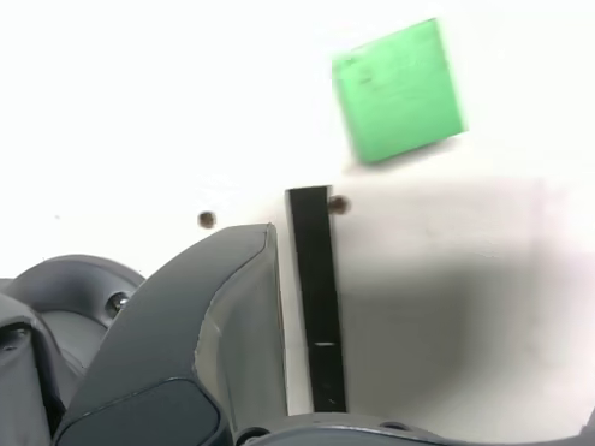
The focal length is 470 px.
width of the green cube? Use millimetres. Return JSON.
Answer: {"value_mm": 39}
